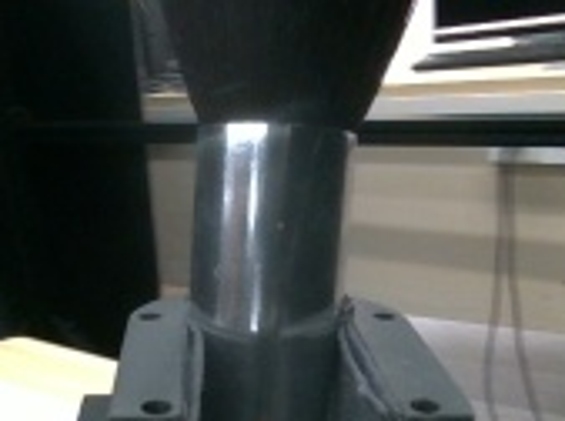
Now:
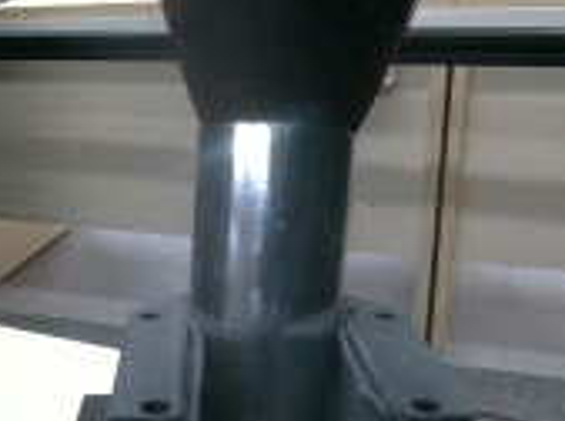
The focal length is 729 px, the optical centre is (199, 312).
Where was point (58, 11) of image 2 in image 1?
hidden
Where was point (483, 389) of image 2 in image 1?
out of view
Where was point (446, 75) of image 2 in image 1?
out of view
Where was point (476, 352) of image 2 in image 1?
out of view
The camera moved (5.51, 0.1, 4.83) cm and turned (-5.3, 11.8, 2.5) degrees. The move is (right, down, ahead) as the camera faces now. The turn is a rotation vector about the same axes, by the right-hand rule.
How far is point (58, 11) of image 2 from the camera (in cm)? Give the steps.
Match in image 1: hidden, so can't triangulate
Depth by eye ≈ 145.1 cm
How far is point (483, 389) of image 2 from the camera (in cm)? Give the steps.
Match in image 1: out of view, so can't triangulate
Depth by eye ≈ 147.9 cm
